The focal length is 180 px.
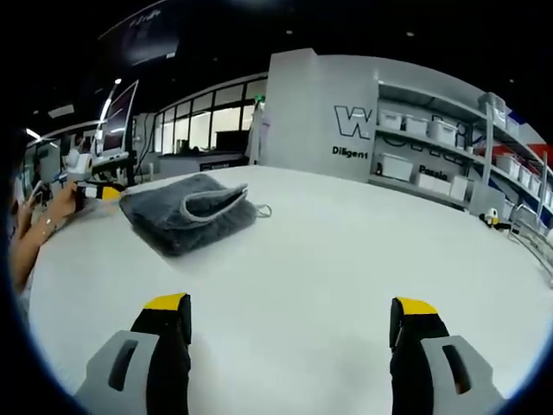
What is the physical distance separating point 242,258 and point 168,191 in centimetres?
18.5

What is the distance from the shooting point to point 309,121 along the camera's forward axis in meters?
2.431

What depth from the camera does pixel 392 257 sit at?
0.240 m

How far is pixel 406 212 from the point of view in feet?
1.599

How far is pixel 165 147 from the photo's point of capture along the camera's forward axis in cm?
487.6

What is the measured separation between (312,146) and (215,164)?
4.630 feet

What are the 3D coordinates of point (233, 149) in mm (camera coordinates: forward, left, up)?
(3582, 1124, 1412)

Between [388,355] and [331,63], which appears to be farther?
[331,63]

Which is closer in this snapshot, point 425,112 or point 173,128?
point 425,112

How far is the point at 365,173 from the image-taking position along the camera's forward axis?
2380 millimetres

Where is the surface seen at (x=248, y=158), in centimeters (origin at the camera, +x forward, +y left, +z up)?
(265.9, 58.6, 87.3)

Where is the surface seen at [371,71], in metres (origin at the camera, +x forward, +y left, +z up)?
(1.820, -1.237, 2.102)

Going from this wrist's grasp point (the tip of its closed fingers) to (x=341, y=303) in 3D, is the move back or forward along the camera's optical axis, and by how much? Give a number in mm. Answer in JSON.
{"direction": "forward", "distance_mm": 30}

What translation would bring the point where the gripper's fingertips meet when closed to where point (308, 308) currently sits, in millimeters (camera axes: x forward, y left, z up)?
(24, -9, -29)

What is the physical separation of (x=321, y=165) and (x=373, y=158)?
774 millimetres

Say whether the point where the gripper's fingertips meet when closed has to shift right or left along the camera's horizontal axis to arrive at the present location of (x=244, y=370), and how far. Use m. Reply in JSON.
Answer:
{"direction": "left", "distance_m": 0.040}

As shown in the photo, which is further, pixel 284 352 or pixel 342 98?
pixel 342 98

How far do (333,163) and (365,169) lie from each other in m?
0.489

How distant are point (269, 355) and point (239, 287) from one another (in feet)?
0.262

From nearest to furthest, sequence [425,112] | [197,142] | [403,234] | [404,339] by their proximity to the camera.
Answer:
[404,339]
[403,234]
[425,112]
[197,142]

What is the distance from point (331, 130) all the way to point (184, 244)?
264.3 cm

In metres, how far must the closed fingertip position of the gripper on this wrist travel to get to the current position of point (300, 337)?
0.041

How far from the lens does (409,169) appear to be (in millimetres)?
1761

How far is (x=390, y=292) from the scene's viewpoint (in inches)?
6.68

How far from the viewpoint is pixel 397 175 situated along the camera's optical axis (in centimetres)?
185.8

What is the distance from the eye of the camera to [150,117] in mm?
4301

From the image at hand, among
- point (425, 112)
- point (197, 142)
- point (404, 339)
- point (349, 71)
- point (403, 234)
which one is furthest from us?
point (197, 142)
